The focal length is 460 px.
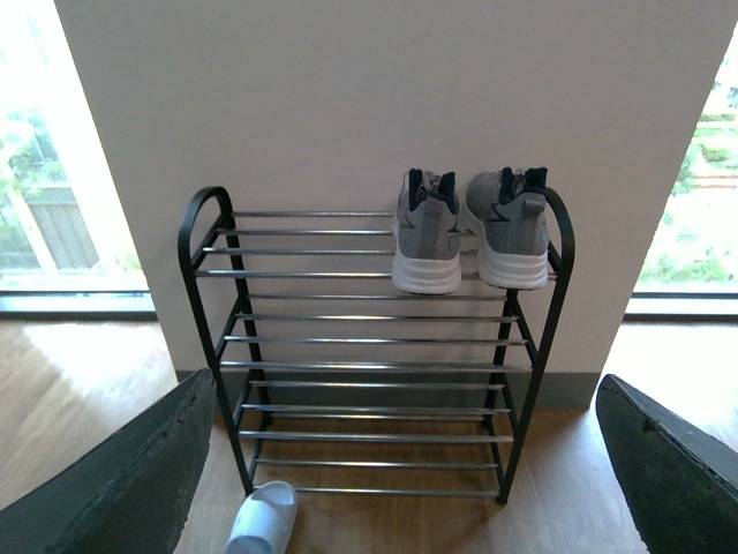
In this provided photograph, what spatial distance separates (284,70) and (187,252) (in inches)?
9.69

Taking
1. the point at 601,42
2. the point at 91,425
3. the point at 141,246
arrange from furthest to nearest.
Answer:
the point at 91,425, the point at 141,246, the point at 601,42

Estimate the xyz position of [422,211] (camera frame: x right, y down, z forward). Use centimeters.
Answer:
(5.5, -7.3, 47.4)

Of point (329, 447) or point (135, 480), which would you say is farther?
point (329, 447)

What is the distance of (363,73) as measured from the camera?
0.544m

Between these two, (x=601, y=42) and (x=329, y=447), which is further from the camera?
(x=329, y=447)

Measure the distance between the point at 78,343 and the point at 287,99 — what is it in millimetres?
880

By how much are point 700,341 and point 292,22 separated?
45.51 inches

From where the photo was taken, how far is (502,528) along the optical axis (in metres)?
0.761

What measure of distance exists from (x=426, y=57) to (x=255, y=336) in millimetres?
497

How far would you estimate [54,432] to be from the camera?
0.898 metres

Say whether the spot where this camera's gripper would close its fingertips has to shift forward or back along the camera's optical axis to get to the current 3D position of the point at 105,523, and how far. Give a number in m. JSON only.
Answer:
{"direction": "back", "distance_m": 0.037}

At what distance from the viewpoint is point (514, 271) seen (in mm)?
496

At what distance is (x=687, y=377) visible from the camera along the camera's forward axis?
1.009 meters

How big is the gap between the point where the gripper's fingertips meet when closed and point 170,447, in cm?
4.8

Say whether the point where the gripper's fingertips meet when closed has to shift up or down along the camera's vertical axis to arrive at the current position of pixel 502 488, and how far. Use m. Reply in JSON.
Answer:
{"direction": "down", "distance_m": 0.331}

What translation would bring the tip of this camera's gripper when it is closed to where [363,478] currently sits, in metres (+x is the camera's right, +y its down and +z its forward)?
(-0.018, 0.329, 0.721)

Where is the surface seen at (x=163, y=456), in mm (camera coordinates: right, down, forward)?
(-35, 29, 77)

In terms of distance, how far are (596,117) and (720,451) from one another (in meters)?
0.588

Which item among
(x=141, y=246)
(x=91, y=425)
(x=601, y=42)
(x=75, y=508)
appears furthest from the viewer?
(x=91, y=425)

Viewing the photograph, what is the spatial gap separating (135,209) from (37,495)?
26.81 inches

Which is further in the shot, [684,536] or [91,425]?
[91,425]

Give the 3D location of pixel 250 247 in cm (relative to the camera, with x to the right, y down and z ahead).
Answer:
(-17.7, -5.2, 68.9)

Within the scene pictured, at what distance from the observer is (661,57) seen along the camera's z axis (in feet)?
1.731

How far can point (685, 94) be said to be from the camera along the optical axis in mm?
548

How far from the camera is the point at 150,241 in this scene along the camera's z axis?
69.8cm

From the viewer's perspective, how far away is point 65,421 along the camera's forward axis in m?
0.916
